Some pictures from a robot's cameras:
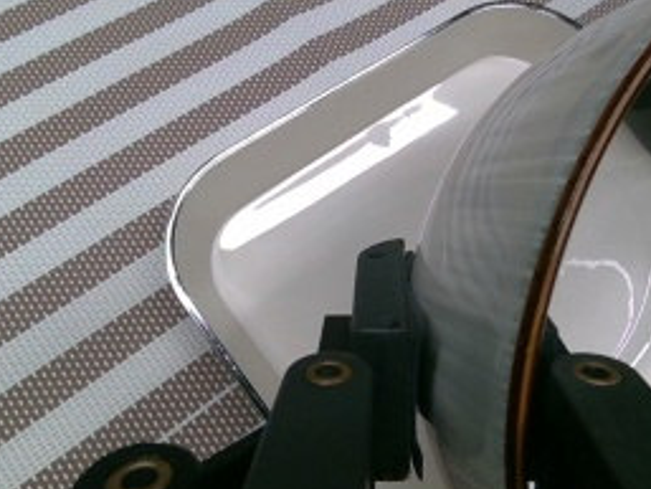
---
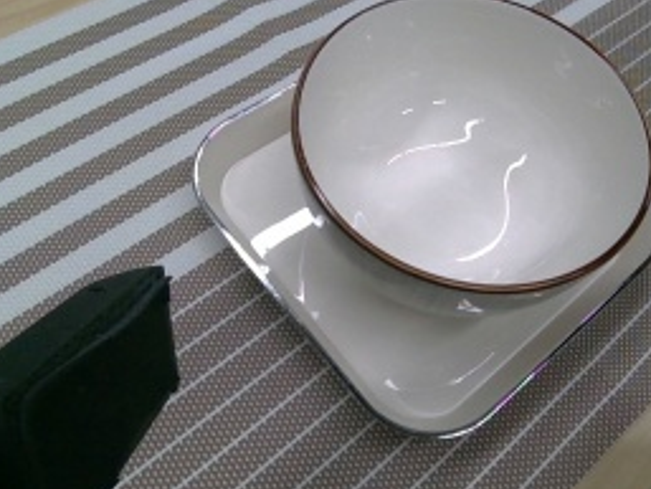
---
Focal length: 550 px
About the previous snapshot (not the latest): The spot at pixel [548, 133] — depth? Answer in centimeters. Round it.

about 7cm

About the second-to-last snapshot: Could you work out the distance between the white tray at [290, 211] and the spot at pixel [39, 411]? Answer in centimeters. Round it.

about 8cm

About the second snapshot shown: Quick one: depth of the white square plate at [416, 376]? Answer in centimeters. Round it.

about 20cm

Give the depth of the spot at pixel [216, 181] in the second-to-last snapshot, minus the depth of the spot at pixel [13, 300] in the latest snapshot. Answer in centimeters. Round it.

-6cm

